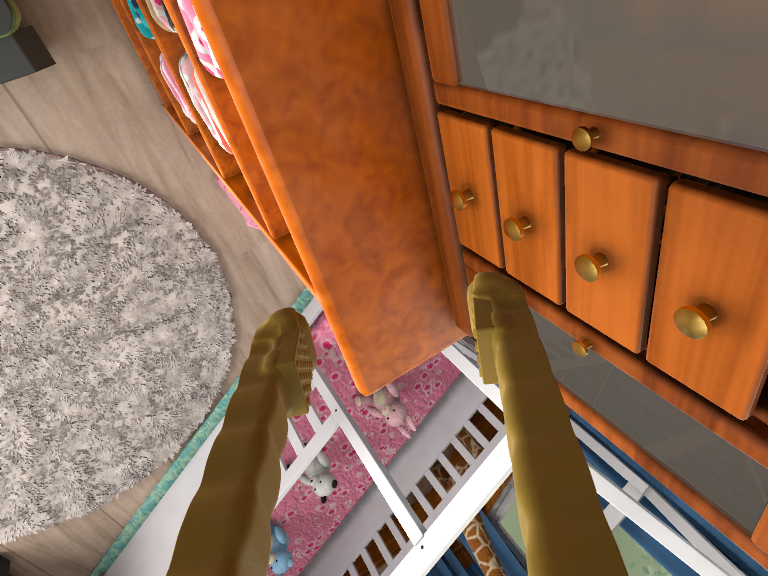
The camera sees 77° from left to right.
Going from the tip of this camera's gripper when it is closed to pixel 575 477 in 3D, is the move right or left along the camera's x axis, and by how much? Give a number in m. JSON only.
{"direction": "right", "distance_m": 0.028}

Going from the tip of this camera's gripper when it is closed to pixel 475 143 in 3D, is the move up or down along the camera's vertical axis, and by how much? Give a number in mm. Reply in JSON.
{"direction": "up", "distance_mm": 97}

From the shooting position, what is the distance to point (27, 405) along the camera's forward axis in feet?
5.524

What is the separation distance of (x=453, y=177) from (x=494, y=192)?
4.0 centimetres

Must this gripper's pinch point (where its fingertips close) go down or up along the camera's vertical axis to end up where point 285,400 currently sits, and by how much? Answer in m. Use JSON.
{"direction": "down", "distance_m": 0.019}

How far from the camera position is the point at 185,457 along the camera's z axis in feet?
6.975

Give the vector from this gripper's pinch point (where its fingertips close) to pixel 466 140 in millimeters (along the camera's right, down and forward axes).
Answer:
(47, -100, 112)

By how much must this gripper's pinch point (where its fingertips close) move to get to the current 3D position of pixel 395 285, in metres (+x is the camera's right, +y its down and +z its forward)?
(0.007, -0.015, 0.213)

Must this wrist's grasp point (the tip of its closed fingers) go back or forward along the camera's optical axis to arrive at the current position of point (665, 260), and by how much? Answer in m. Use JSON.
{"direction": "forward", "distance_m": 0.027}

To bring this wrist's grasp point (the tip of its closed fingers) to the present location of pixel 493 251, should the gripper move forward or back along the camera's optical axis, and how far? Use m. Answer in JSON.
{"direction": "forward", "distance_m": 0.147}

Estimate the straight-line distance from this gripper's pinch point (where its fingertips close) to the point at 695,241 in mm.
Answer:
121

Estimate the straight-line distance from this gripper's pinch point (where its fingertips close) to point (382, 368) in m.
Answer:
0.256

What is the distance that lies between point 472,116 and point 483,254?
92mm

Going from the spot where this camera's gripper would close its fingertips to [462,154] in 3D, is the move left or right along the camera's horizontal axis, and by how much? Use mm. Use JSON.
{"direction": "right", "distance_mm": 46}

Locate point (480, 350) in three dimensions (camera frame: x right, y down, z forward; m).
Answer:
(0.027, 0.018, 0.136)

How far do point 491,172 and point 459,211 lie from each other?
57 mm

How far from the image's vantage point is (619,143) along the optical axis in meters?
0.191

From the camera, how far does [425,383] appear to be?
240.3cm

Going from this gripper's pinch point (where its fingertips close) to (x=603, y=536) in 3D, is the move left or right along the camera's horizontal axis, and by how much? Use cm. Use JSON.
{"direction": "right", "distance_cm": 2.8}

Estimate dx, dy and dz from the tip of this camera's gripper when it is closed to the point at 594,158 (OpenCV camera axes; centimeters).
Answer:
(8.9, -6.9, 3.6)
